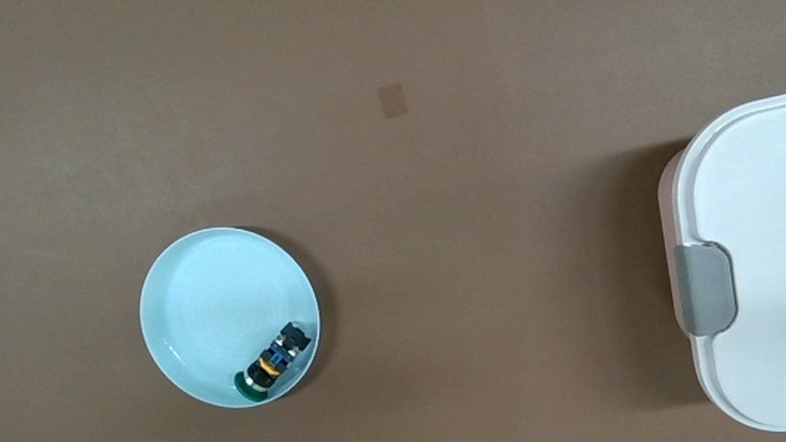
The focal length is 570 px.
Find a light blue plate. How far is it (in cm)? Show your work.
Pixel: (222, 289)
Edges: (230, 228), (230, 407)
Apparent span = 407 - 228 = 179 px
Actual span ≈ 18.3 cm
Distance from the camera = focal length × actual span / apparent span = 570 × 18.3 / 179 = 58.3 cm
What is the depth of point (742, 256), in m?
0.388
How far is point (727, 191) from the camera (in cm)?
38.2
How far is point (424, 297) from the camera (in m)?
0.568
